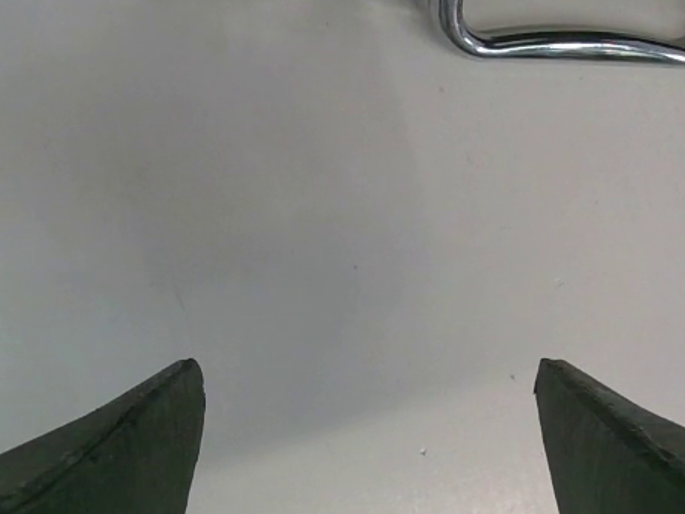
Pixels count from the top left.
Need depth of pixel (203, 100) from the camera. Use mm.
205 millimeters.
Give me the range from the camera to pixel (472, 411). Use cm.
20.5 centimeters.
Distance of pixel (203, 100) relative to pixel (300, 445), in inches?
4.3 inches.
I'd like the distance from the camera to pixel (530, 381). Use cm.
20.8 centimeters.
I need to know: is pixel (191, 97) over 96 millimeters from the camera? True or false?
True.
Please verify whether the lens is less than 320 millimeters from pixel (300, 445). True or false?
True.
